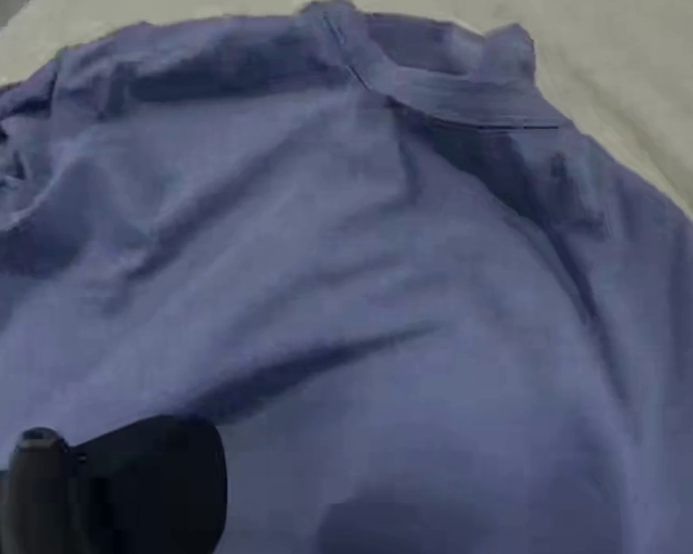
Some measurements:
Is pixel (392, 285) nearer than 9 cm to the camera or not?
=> no
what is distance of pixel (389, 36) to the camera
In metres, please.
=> 0.202
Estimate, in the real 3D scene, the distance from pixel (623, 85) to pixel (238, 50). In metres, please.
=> 0.198
